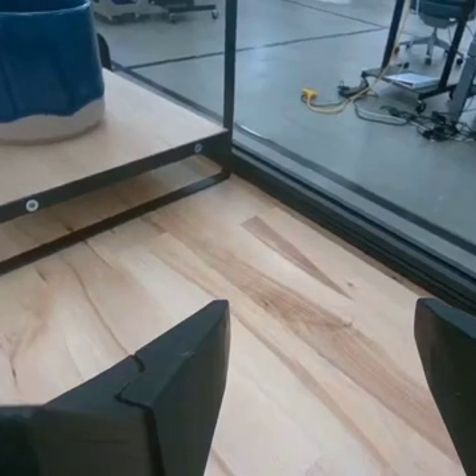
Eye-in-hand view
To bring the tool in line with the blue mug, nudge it left.
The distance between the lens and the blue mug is 0.269 metres.
